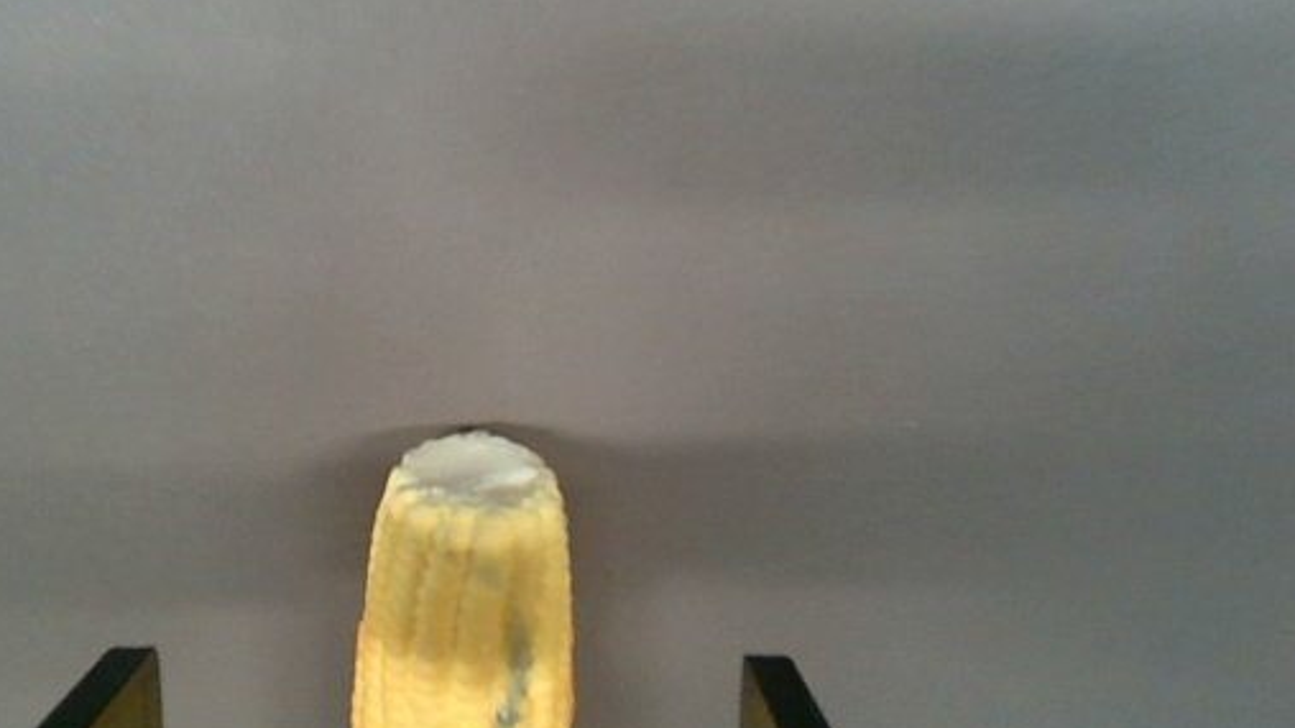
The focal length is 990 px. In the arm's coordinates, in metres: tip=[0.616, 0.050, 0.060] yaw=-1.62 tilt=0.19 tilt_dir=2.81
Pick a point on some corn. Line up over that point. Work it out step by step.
Corn: at (463, 683)
Going straight down, the gripper lands at: (474, 591)
Offset right in the picture ≈ -0.002 m
Offset up in the picture ≈ -0.018 m
Picture right, in the arm's axes = (cos(yaw), sin(yaw)) = (cos(-1.62), sin(-1.62)) = (-0.049, -0.999)
Picture up, in the arm's axes = (-sin(yaw), cos(yaw)) = (0.999, -0.049)
Move = offset right * picture right + offset up * picture up = -0.002 * (-0.049, -0.999) + (-0.018) * (0.999, -0.049) = (-0.018, 0.003) m
Goal = tip + move = (0.616, 0.050) + (-0.018, 0.003) = (0.598, 0.053) m
Distance to move = sqrt((-0.018)^2 + 0.003^2) = 0.018 m
Lined up before moving (within 0.02 m)? 0.018 < 0.02, so yes
